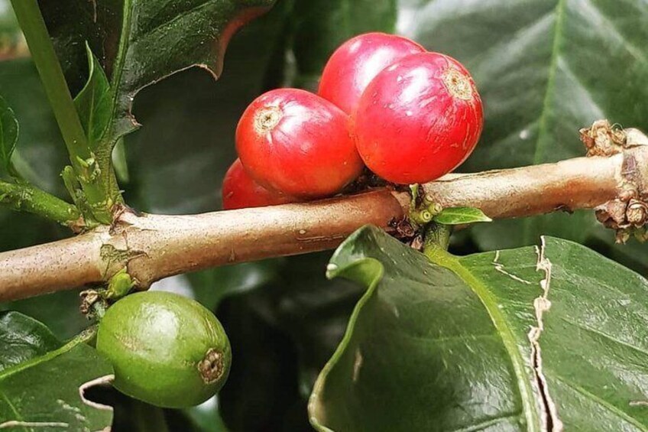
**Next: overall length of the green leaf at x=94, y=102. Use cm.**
1.2 centimeters

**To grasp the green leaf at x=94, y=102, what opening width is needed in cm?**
0.4 centimeters

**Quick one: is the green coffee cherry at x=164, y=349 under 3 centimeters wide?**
Yes

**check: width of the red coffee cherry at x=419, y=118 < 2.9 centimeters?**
Yes

